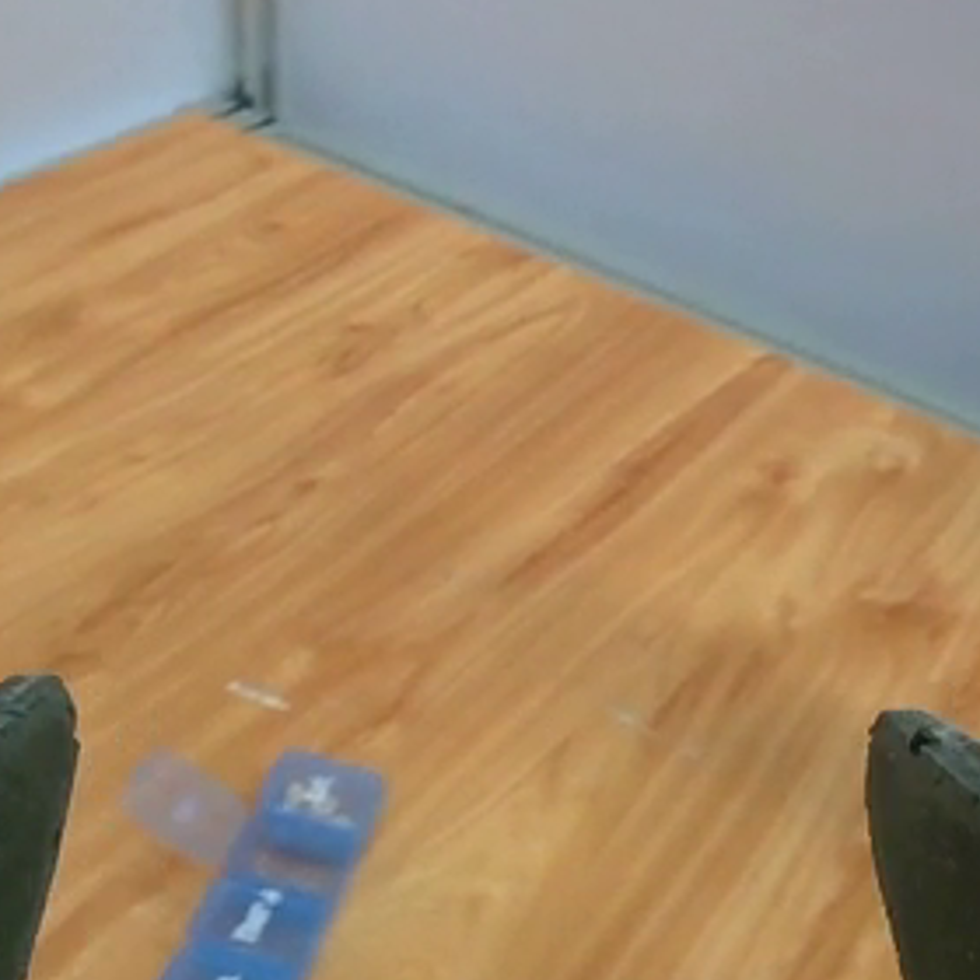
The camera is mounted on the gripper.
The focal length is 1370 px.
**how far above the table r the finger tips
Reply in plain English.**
I'd estimate 28.5 centimeters.

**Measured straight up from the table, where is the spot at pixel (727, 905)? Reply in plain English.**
It's 0.0 centimeters up.

